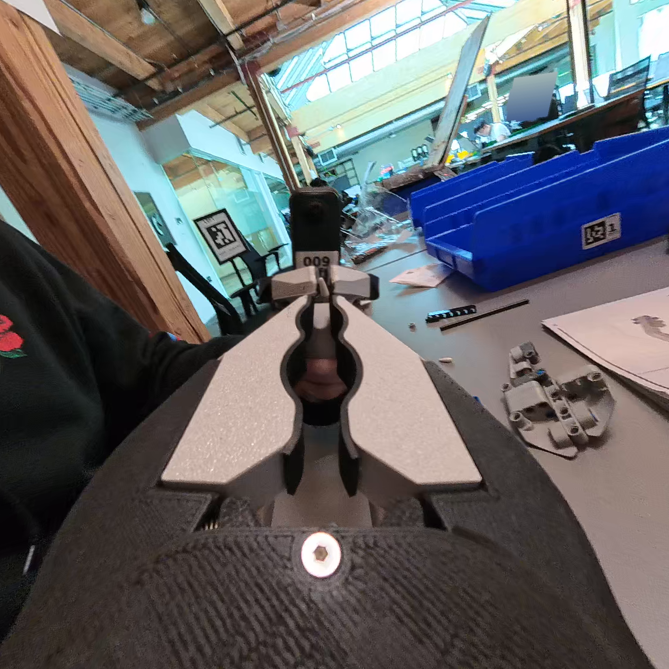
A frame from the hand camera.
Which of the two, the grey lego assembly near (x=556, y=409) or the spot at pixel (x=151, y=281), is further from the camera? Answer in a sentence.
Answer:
Comparing the grey lego assembly near (x=556, y=409) with the spot at pixel (x=151, y=281), the object at greater depth is the spot at pixel (x=151, y=281).
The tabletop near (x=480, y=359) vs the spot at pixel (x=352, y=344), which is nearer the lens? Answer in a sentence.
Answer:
Out of the tabletop near (x=480, y=359) and the spot at pixel (x=352, y=344), closest to the camera is the spot at pixel (x=352, y=344).
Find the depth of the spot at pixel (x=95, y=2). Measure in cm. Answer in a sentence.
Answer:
The camera sees the spot at pixel (x=95, y=2) at a depth of 289.4 cm.
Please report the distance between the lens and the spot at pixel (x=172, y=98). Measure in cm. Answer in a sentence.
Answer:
The camera is separated from the spot at pixel (x=172, y=98) by 413.9 cm.
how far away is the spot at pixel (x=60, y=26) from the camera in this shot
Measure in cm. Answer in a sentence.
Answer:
From the viewpoint of this photo, the spot at pixel (x=60, y=26) is 264.6 cm away.
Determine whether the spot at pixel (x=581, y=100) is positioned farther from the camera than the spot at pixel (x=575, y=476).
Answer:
yes
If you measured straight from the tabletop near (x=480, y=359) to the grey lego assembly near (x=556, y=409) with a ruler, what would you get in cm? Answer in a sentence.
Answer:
The direct distance between the tabletop near (x=480, y=359) and the grey lego assembly near (x=556, y=409) works out to 9.4 cm.
